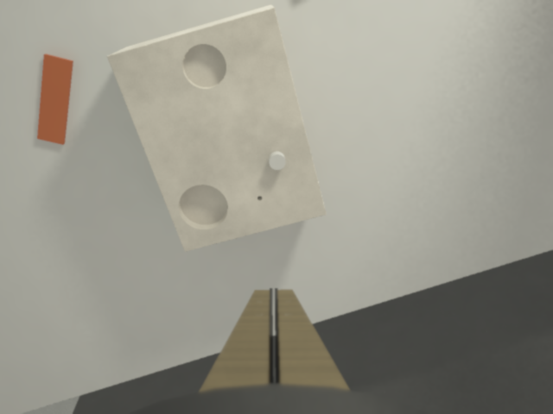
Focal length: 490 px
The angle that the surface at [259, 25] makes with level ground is 0°.
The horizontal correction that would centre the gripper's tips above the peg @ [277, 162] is 2 in.
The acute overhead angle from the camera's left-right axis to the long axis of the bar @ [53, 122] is 75°.
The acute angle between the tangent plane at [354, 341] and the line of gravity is 0°.
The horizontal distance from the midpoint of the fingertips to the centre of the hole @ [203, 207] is 5 in.
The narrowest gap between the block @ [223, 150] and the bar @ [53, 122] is 2 in.
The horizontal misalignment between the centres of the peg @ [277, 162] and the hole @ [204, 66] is 4 in.
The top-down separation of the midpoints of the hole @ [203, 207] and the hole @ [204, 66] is 5 in.
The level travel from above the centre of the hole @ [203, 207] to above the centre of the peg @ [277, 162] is 3 in.
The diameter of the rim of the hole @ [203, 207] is 2 in.
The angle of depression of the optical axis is 66°.
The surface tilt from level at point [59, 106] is 0°.
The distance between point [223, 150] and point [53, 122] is 8 in.
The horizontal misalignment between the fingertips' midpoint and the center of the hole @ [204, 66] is 2 in.
